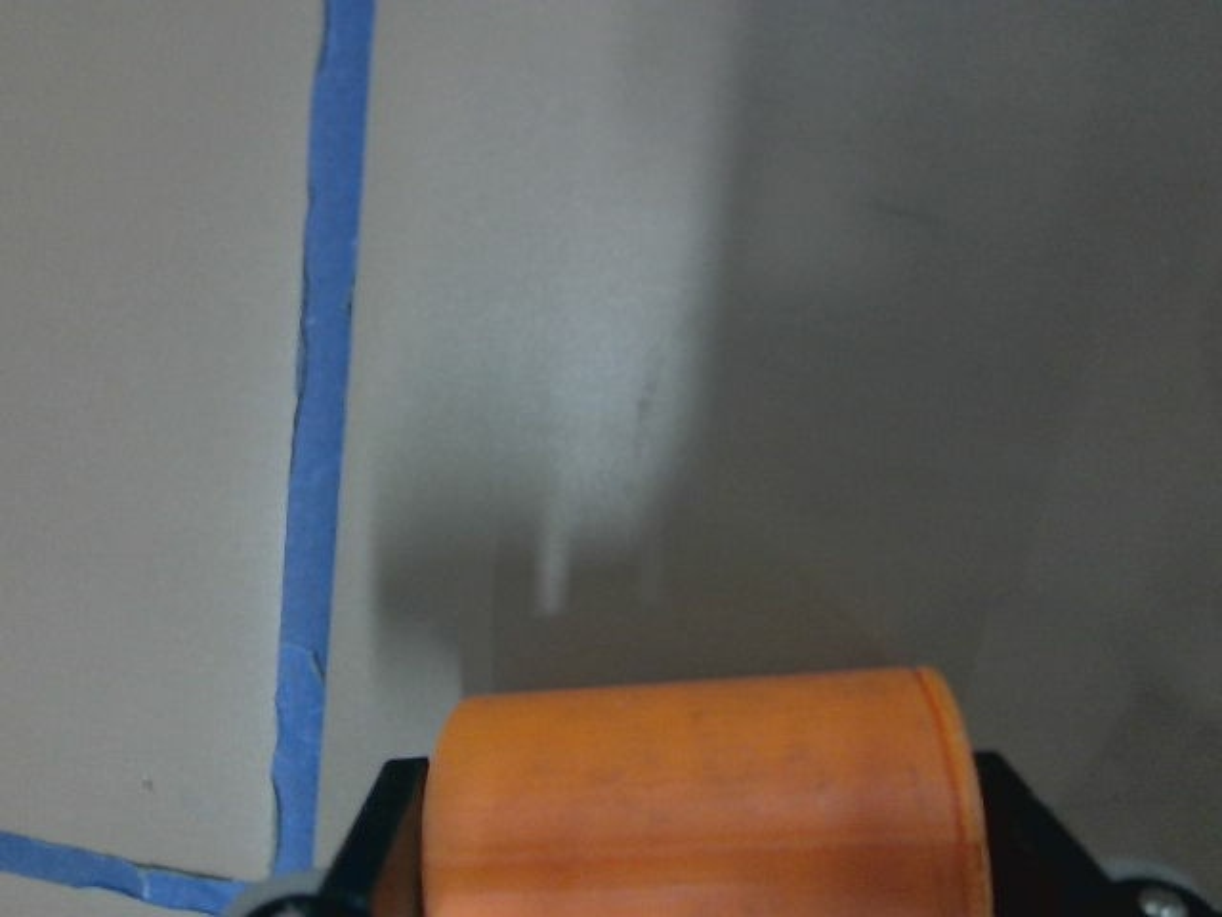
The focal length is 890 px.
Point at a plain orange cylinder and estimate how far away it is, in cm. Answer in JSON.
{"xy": [697, 791], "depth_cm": 12.5}
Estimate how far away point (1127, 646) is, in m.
0.156
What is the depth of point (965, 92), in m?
0.142
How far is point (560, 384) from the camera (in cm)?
15.8
